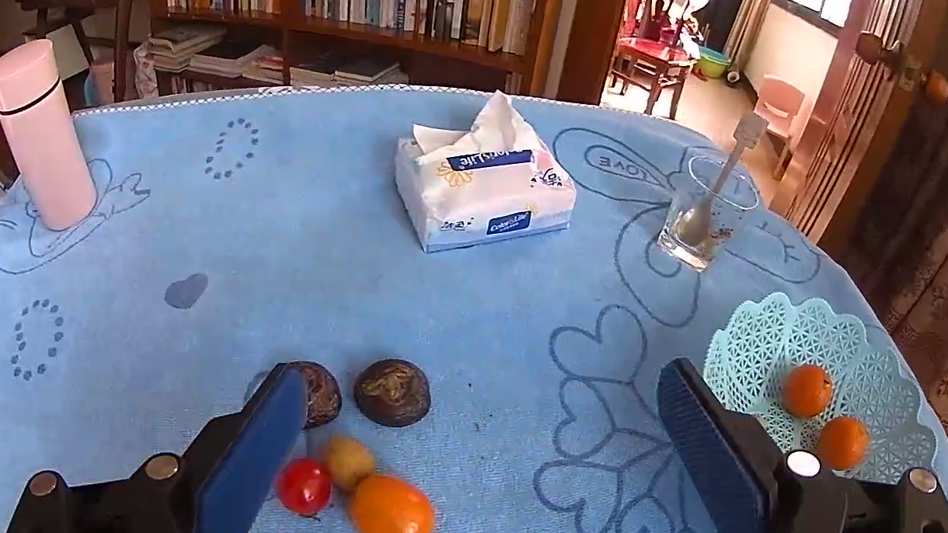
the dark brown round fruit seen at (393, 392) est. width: 0.04m.
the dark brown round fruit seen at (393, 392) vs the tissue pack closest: The dark brown round fruit.
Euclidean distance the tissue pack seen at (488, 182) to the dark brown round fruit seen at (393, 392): 0.17m.
